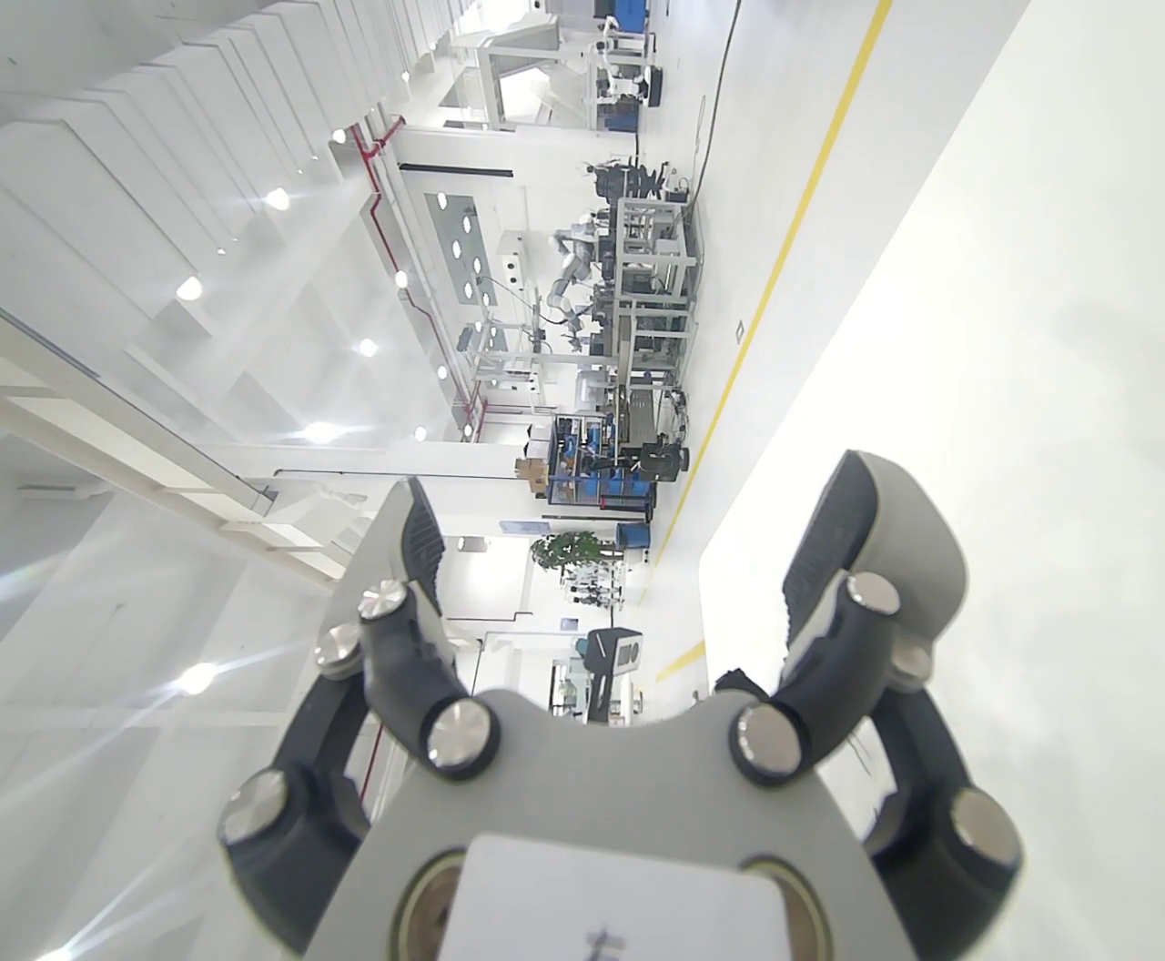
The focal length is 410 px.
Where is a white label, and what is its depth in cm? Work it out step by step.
Position in the image: (619, 886)
Edges: (453, 898), (784, 898)
Span in the image = 784 - 453 = 331 px
Physical span ~ 3.5 cm
Depth = focal length * physical span / span in the image = 410 * 3.5 / 331 = 4.3 cm
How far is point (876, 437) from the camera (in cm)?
34.4
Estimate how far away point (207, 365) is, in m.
3.927
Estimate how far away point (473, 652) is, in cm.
706.4
